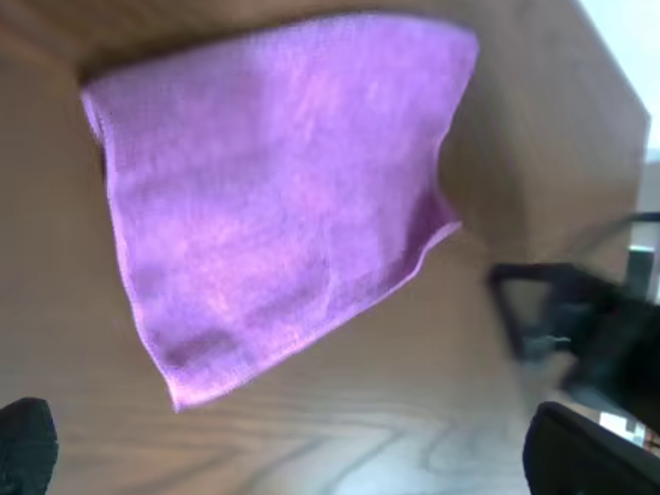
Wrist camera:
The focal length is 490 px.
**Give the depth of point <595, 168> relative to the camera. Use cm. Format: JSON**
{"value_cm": 77.0}

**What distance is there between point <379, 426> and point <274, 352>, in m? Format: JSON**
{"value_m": 0.165}

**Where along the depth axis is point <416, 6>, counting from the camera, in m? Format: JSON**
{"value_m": 0.407}

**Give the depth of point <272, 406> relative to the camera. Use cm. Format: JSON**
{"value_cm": 33.4}

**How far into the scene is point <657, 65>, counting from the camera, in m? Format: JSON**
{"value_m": 0.828}

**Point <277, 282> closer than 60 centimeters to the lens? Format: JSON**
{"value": true}

